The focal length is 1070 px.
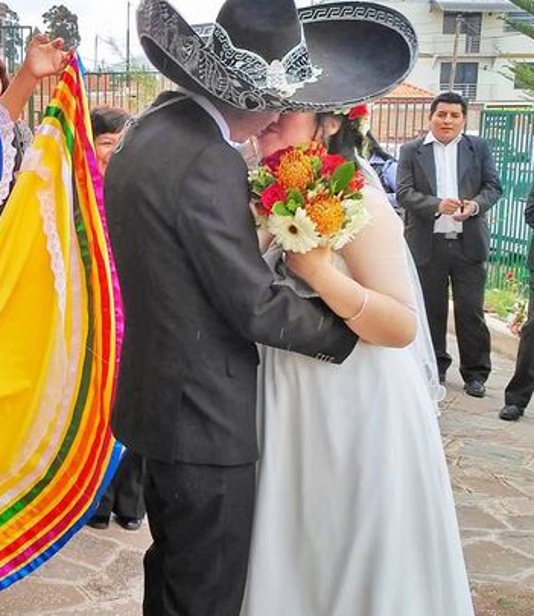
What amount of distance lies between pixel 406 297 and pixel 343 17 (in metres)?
0.70

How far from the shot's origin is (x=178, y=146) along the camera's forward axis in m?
2.18

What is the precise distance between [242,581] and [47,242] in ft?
5.00

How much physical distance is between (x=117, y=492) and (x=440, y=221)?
361cm

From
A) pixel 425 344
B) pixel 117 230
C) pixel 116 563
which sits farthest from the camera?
pixel 116 563

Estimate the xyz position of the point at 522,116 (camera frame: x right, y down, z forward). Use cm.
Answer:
(248, -186, 1048)

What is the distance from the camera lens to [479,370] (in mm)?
7640

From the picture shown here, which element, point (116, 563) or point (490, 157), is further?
point (490, 157)

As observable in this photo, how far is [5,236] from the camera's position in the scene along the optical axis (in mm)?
3525

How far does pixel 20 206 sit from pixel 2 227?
0.31ft

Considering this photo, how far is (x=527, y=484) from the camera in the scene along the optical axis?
568 centimetres

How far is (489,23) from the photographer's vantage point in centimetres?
5232

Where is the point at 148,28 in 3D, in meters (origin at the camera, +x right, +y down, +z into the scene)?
(-0.25, -0.60, 2.28)

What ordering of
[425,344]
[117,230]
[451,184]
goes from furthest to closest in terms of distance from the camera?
1. [451,184]
2. [425,344]
3. [117,230]

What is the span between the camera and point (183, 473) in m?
2.28

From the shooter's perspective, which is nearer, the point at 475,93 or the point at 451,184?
the point at 451,184

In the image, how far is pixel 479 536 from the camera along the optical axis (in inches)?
190

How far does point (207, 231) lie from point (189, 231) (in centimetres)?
4

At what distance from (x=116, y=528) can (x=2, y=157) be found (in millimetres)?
1792

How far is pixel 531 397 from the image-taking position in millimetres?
7434

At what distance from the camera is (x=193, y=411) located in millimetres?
2250

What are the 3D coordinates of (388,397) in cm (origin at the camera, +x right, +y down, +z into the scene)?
(28, 21, 251)

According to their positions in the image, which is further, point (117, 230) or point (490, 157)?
point (490, 157)
